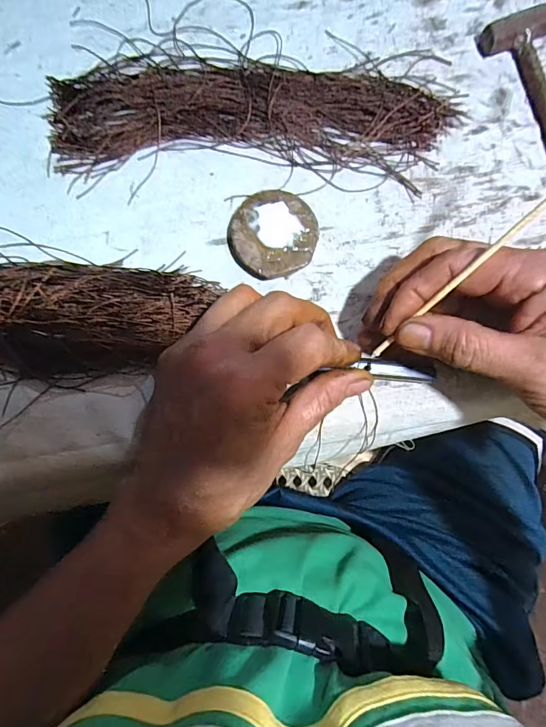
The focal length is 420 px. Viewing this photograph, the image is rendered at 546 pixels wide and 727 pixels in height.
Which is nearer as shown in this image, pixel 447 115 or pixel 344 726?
pixel 344 726

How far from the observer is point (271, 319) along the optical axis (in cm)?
19.7

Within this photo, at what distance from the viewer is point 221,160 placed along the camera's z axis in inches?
9.73

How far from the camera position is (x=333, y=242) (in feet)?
0.799

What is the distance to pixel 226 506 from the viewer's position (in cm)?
18.8

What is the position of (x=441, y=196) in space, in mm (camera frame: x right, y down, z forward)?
(100, -99, 247)

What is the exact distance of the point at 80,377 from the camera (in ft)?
0.751

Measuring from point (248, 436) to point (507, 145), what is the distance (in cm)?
23.3

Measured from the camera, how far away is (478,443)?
17.14 inches

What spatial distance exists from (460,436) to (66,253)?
40.5 centimetres

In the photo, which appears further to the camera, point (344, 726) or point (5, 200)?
point (5, 200)

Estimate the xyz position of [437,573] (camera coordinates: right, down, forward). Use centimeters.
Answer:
(14.9, 19.1, 37.8)

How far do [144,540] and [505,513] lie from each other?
1.209 ft

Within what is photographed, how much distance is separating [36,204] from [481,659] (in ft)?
1.567

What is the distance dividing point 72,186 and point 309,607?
0.304 m

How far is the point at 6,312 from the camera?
0.744 ft

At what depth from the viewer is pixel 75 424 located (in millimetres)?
229

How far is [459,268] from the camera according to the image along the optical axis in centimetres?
18.0

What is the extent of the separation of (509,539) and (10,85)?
1.766 feet

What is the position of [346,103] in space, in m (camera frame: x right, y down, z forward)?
(0.044, -0.154, 0.247)

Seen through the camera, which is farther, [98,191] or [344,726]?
[98,191]
